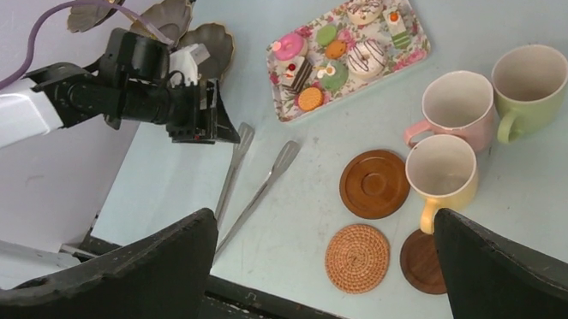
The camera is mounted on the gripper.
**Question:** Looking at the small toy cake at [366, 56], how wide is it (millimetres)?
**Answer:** Best guess: 64 mm.

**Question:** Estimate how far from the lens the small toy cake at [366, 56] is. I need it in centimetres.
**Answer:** Its depth is about 63 cm.

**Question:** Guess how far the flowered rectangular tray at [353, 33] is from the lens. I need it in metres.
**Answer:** 0.70 m from the camera.

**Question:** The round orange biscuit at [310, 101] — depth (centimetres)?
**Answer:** Around 67 cm.

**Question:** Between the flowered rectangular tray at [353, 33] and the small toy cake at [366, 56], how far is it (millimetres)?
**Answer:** Somewhere around 96 mm.

